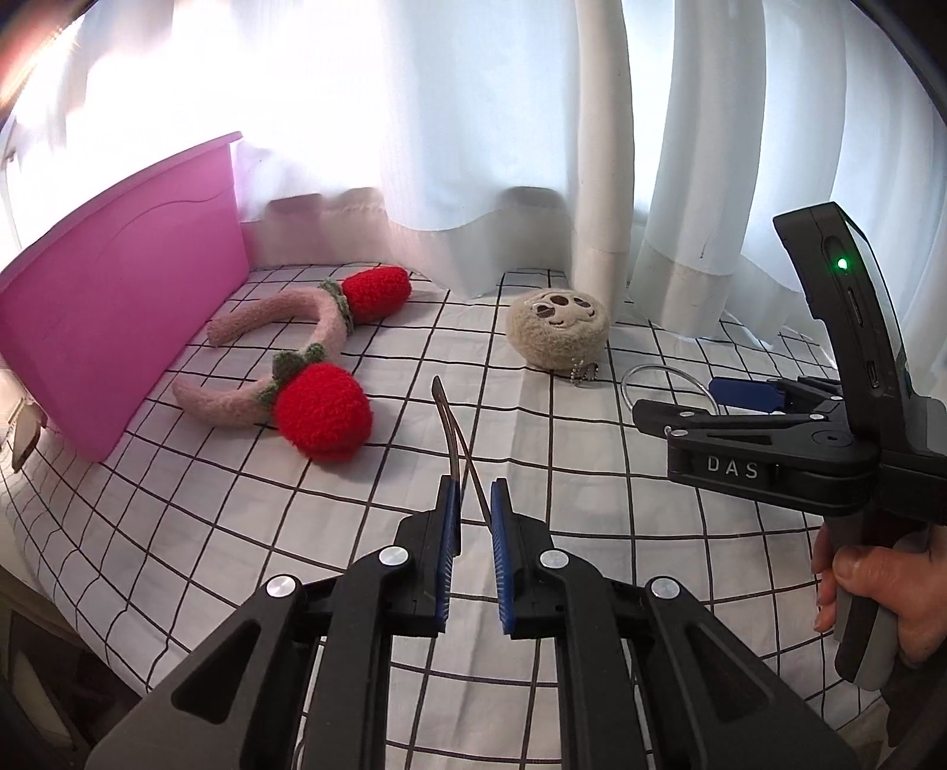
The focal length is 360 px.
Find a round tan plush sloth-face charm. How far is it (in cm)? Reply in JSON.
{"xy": [557, 330], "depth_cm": 23.1}
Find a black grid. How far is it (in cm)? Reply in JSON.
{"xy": [192, 506], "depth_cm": 17.3}
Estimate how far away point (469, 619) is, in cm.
14.4
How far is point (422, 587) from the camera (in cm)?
7.1
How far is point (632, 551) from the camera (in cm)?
16.6
